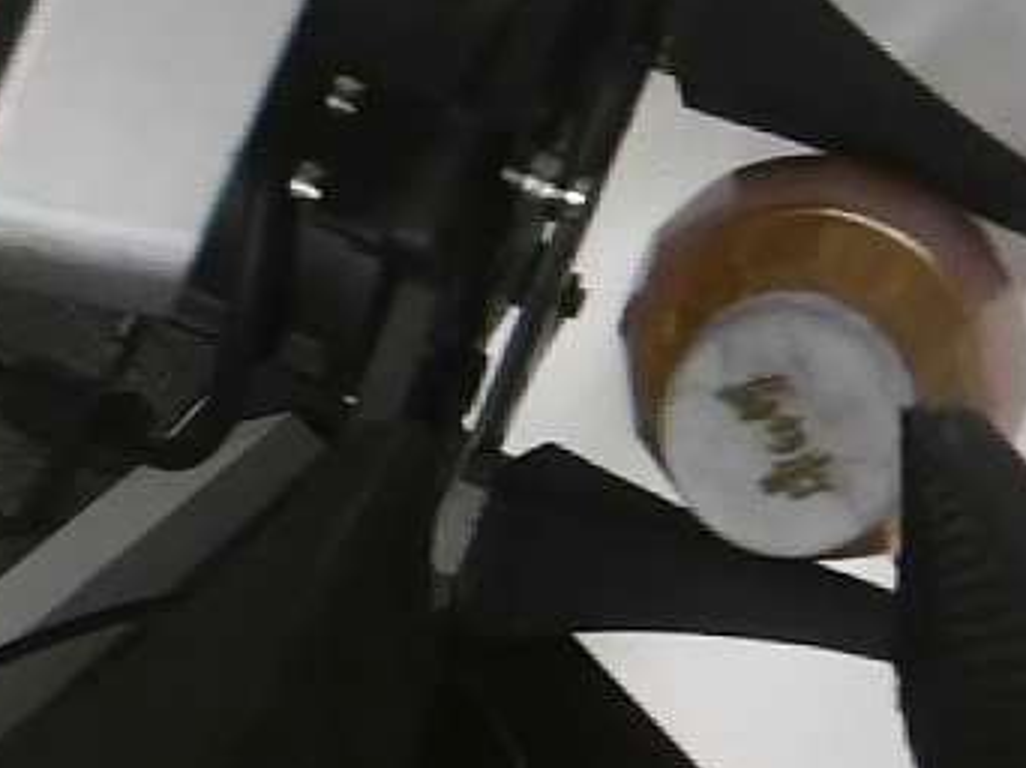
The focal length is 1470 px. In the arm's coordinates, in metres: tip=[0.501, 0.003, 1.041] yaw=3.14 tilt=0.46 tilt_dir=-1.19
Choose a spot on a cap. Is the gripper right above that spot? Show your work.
Cap: at (787, 430)
Where the gripper would land: (740, 436)
Offset right in the image ≈ 0.005 m
Offset up in the image ≈ 0.001 m
Image right, in the arm's axes = (cos(yaw), sin(yaw)) = (cos(3.14), sin(3.14)) = (-1.000, 0.002)
Image up, in the arm's axes = (-sin(yaw), cos(yaw)) = (-0.002, -1.000)
Move = offset right · image right + offset up · image up = 0.005 · (-1.000, 0.002) + 0.001 · (-0.002, -1.000) = (-0.005, -0.001) m
Goal = tip + move = (0.501, 0.003) + (-0.005, -0.001) = (0.496, 0.002) m
Distance to move = √((-0.005)² + (-0.001)²) = 0.005 m
Lined up (within 0.02 m)? 0.005 < 0.02, so yes
